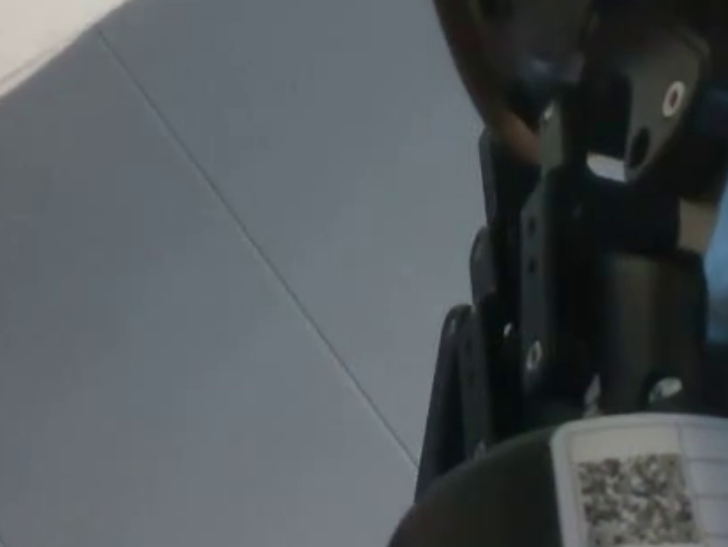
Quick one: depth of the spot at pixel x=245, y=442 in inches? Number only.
45.6
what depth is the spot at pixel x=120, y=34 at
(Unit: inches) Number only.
47.0
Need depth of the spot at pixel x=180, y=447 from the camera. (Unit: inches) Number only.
45.5
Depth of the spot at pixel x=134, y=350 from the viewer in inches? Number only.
45.8
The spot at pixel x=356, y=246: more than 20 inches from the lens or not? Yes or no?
Yes
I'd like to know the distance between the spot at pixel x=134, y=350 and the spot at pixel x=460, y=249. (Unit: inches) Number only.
14.6
